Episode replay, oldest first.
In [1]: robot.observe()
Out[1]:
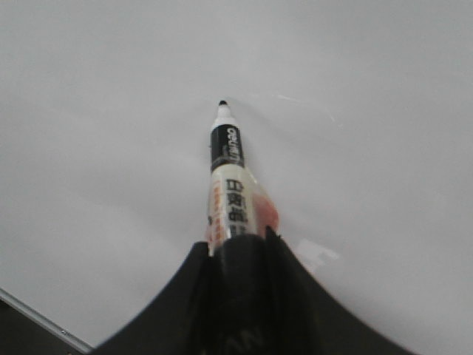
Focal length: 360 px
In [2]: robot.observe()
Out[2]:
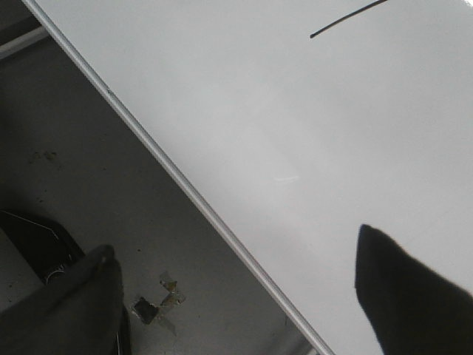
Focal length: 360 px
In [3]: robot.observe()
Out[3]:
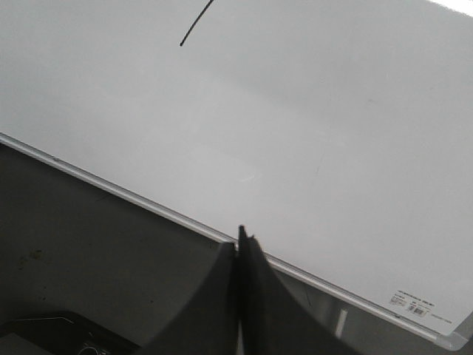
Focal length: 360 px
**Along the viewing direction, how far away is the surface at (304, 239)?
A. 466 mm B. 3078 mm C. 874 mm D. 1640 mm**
A

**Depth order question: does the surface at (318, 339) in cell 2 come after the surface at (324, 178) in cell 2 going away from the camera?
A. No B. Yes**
B

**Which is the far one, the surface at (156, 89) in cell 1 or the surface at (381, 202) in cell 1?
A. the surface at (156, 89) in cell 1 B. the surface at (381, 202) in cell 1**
A

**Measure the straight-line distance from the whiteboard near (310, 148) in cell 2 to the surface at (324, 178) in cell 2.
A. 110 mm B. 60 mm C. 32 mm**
C

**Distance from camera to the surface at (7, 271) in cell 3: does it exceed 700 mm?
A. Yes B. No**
A

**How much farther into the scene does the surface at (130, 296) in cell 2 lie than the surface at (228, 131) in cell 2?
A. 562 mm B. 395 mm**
A

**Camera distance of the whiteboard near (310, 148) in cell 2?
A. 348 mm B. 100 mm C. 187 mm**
A

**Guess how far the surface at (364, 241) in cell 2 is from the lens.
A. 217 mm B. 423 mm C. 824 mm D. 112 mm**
D

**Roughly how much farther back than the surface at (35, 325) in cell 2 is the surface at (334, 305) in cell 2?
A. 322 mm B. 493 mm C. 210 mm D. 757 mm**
A

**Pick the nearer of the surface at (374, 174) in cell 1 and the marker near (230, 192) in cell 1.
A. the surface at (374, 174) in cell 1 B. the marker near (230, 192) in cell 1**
B

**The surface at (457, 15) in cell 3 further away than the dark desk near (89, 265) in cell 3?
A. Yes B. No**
B

